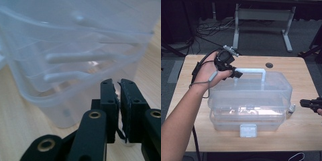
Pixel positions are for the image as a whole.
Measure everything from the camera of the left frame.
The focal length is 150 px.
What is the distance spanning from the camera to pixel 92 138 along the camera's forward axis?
0.178ft

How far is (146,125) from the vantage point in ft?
0.205

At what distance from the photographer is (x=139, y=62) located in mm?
313

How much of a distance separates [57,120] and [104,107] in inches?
6.74

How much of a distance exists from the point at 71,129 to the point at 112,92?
17.7 centimetres

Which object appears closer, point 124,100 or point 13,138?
point 124,100

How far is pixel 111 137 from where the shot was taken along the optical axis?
0.077 meters

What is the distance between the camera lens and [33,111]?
0.911 feet

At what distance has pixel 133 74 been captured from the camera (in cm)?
29.5

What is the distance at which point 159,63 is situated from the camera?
0.304 meters

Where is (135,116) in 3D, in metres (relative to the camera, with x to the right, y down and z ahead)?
(0.029, 0.019, 0.072)

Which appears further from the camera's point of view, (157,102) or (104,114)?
(157,102)

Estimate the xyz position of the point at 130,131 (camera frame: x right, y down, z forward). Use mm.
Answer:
(26, 27, 74)

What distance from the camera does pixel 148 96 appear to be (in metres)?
0.259

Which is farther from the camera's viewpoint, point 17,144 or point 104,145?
point 17,144

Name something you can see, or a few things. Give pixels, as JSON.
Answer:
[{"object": "box", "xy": [63, 50]}]

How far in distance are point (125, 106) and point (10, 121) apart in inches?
9.72

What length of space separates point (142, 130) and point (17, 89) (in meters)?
0.290
